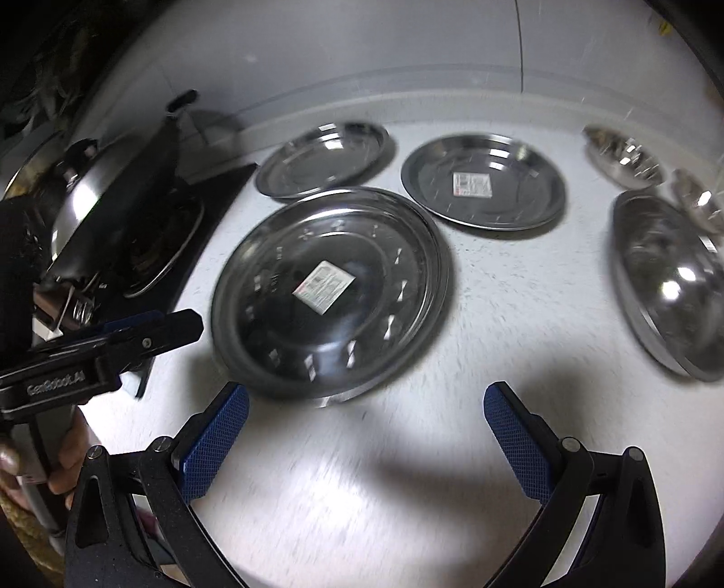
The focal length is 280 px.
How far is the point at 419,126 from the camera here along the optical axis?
0.35 meters

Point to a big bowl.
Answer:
[674,281]

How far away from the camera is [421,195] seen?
0.843ft

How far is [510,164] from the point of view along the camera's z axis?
0.851 ft

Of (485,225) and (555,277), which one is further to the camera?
(485,225)

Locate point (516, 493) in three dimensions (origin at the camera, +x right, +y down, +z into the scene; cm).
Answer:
(9.1, 11.3, 12.0)

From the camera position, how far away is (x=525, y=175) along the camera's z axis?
0.25m

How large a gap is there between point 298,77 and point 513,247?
41.4 cm

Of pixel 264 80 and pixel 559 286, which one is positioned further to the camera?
pixel 264 80

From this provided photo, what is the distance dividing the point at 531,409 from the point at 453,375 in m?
0.06

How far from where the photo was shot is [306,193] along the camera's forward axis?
29.4 centimetres

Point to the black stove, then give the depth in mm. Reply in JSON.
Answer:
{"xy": [180, 217], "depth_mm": 354}

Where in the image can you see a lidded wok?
[104, 180]

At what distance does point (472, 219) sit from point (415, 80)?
10.75 inches

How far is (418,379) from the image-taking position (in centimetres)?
17.4

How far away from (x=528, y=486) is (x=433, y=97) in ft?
1.49

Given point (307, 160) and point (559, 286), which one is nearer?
point (559, 286)

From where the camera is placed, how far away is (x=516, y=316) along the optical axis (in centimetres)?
17.7

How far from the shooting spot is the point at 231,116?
39.9 cm

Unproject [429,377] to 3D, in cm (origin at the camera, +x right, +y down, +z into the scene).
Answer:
(4.2, 4.7, 17.4)
